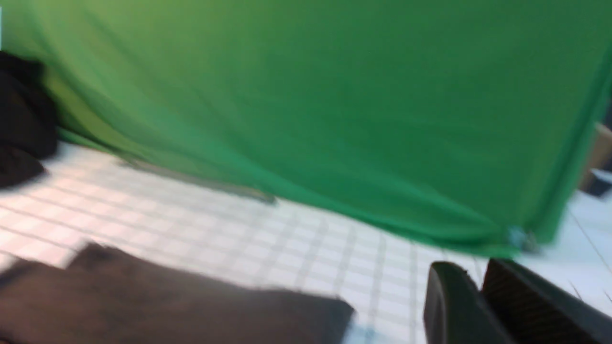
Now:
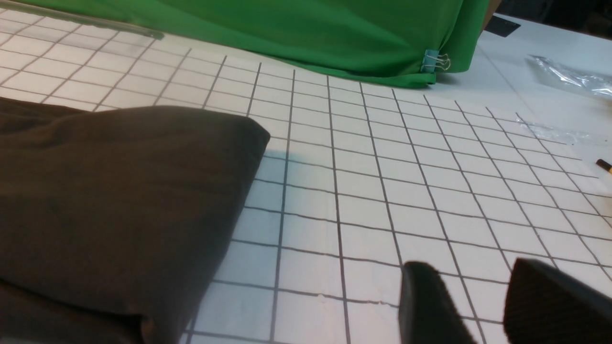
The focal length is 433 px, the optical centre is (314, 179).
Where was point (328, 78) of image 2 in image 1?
[412, 246]
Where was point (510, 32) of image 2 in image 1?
[607, 191]
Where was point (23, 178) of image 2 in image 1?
out of view
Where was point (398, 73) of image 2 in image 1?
[482, 243]
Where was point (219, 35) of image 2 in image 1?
[321, 202]
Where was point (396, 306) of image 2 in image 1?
out of view
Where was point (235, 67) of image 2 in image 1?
[332, 234]
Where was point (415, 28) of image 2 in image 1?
[497, 207]
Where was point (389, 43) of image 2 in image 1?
[472, 218]
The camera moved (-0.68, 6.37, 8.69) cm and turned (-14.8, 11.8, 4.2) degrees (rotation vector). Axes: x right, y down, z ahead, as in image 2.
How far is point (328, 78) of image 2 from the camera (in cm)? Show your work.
Same point in image 1: (412, 246)
Lens distortion: small
Corrected for the turn = (412, 246) rotated by (14.8, -11.8, -4.2) degrees = (321, 129)
Shift in y = 129 − 78 = 51 px
Pixels from centre = 129 − 179 = -50 px
Depth = (focal length × move down − pixels from centre × move ahead) ÷ shift = (433 × 6.37 − (-50) × 8.69) ÷ 51 = (2758.21 − (-434.5)) ÷ 51 = 3192.71 ÷ 51 = 62.6 cm
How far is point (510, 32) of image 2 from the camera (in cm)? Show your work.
Same point in image 1: (607, 191)
Lens distortion: small
Corrected for the turn = (607, 191) rotated by (14.8, -11.8, -4.2) degrees = (494, 65)
Shift in y = 65 − 32 = 33 px
Pixels from centre = 65 − 179 = -114 px
Depth = (focal length × move down − pixels from centre × move ahead) ÷ shift = (433 × 6.37 − (-114) × 8.69) ÷ 33 = (2758.21 − (-990.66)) ÷ 33 = 3748.87 ÷ 33 = 113.6 cm
